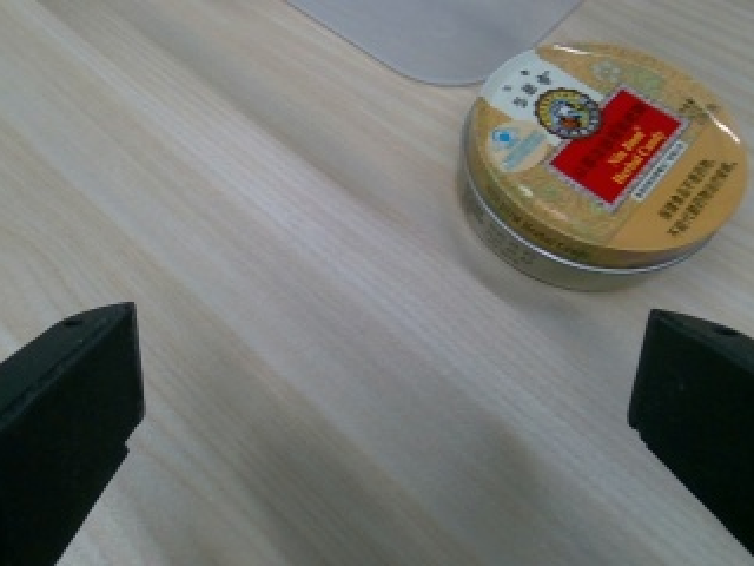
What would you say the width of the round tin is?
7.0 cm
